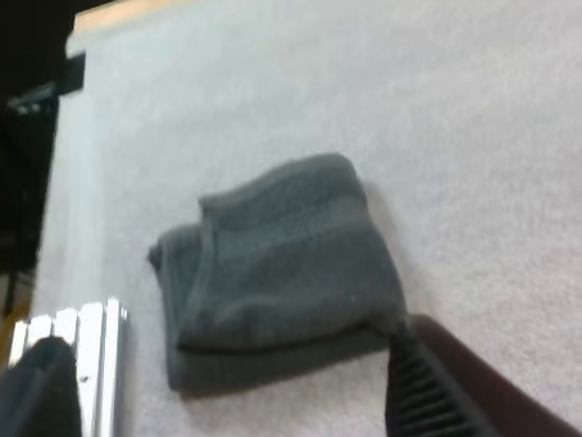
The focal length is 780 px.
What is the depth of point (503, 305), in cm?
46.0
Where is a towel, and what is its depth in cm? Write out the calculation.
Location: (281, 287)
Endpoints: (164, 309), (382, 240)
Apparent size = sqrt((382 - 164)**2 + (309 - 240)**2) = 229 px
Real size ~ 15.1 cm
Depth = focal length * real size / apparent size = 780 * 15.1 / 229 = 51.4 cm
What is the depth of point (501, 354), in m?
0.439
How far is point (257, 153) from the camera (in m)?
0.634
